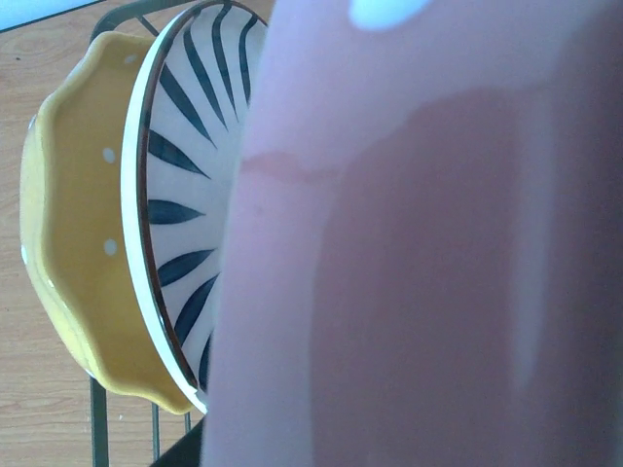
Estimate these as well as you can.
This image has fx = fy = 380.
Input: At what distance from the camera does point (148, 348) appear?
Output: 153 mm
Input: Is point (119, 244) out past 100 mm from the camera? Answer yes or no.
Output: Yes
Input: What's the distance to point (36, 433) from the camera position?
Output: 352 mm
Input: What's the camera depth reading for point (34, 441)?
Output: 352 mm
Input: please estimate depth for point (135, 438)
Output: 325 mm
Input: How far is point (24, 269) from me, looking through this camera?
Output: 372 mm
Input: Point (82, 374) is how far from the camera?
Output: 345 mm
